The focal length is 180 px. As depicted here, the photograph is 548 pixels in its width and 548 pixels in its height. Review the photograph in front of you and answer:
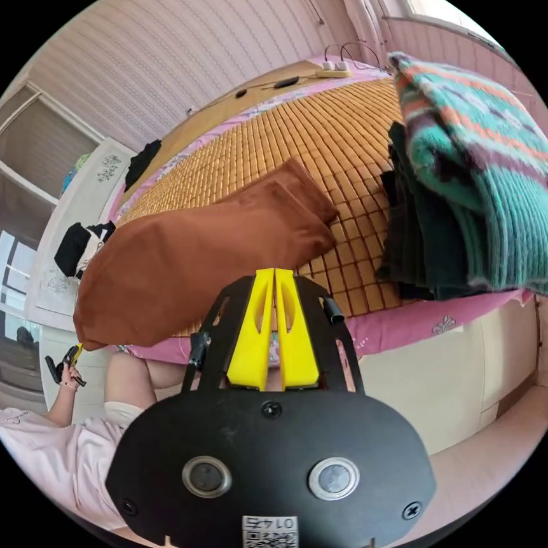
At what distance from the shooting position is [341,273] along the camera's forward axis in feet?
0.98

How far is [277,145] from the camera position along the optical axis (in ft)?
1.62

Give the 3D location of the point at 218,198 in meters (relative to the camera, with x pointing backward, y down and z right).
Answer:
(-0.515, -0.239, -0.175)

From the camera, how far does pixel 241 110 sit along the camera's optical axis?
2.560ft

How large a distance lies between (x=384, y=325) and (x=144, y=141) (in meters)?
2.79

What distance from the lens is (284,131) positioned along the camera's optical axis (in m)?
0.51

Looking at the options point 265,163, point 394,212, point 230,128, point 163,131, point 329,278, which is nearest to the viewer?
point 394,212

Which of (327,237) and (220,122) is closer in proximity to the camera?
(327,237)

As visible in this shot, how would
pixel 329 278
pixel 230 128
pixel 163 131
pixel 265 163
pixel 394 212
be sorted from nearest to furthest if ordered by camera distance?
1. pixel 394 212
2. pixel 329 278
3. pixel 265 163
4. pixel 230 128
5. pixel 163 131

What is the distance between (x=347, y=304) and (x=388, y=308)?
0.07 metres

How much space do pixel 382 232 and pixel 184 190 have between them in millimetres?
740

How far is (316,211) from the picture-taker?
1.117ft

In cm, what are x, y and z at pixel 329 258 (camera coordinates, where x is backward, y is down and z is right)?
(-31.3, -2.8, 10.1)

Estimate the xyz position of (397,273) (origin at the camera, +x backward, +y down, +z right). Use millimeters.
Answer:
(-224, -1, 179)

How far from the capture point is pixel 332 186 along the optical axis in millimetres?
355

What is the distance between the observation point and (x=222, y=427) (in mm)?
39

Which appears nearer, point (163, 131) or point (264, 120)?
point (264, 120)

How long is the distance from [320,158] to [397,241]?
317mm

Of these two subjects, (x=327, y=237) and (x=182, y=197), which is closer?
(x=327, y=237)

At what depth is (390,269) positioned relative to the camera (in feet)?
0.77

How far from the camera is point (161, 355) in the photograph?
18.03 inches

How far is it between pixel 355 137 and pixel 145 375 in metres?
1.09

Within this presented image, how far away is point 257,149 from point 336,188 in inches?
14.22
